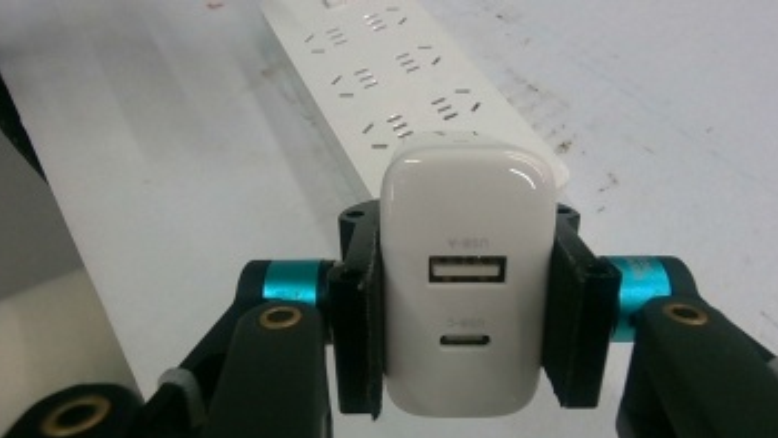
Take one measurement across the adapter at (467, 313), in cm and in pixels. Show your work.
Real span ≈ 6.0 cm
Opposite edges: (467, 132), (467, 416)
Span in the image = 416 - 132 = 284 px
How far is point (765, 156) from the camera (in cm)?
25.7
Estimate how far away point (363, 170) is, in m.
0.23
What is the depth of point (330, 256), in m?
0.24
